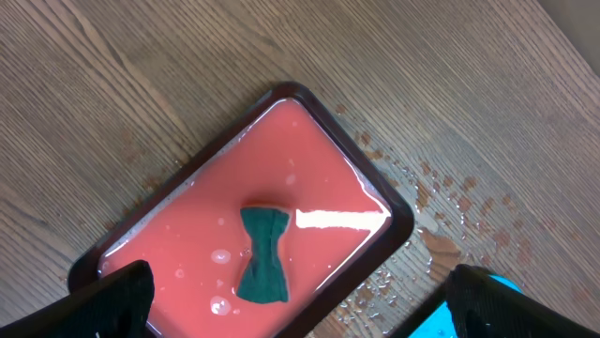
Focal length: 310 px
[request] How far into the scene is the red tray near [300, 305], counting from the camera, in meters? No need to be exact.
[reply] From where the picture was taken, the red tray near [300, 305] is about 0.31 meters away.
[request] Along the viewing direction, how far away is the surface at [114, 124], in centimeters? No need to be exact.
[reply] Measured from the camera, the surface at [114, 124] is 30 centimeters away.
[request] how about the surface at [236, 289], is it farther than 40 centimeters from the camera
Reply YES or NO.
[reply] NO
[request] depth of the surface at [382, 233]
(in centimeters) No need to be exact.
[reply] From where the picture was taken, the surface at [382, 233] is about 31 centimeters away.
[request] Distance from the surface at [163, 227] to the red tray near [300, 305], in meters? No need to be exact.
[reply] The distance of the red tray near [300, 305] from the surface at [163, 227] is about 0.16 meters.
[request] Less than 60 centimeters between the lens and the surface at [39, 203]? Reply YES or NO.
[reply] YES
